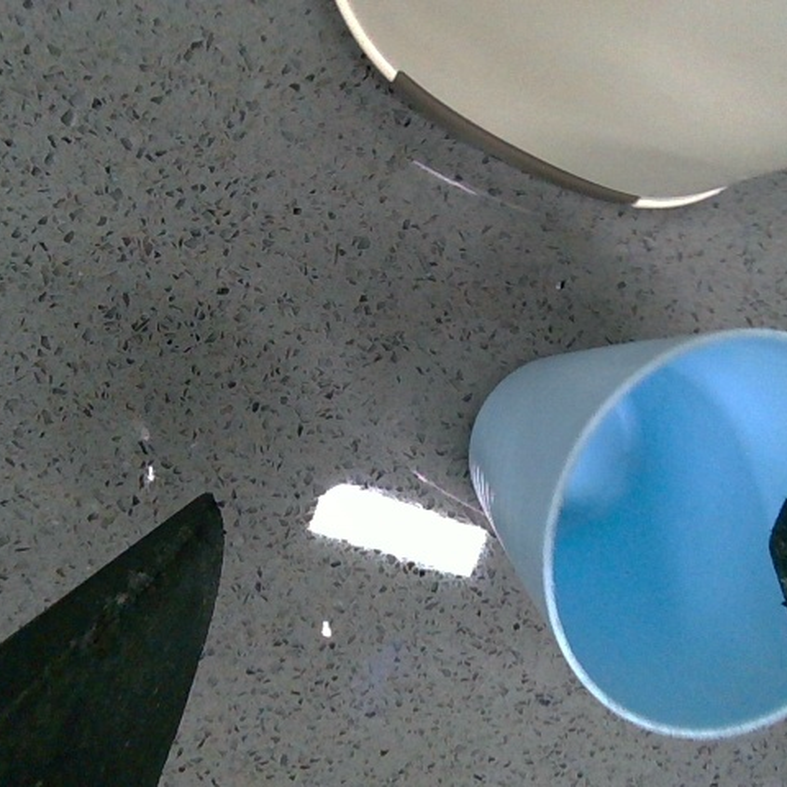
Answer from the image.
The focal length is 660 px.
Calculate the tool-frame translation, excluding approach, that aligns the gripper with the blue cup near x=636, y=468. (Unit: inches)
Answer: Go 2.0 inches right and 1.9 inches down.
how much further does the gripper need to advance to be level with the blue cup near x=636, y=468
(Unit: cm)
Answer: 8.0 centimeters forward.
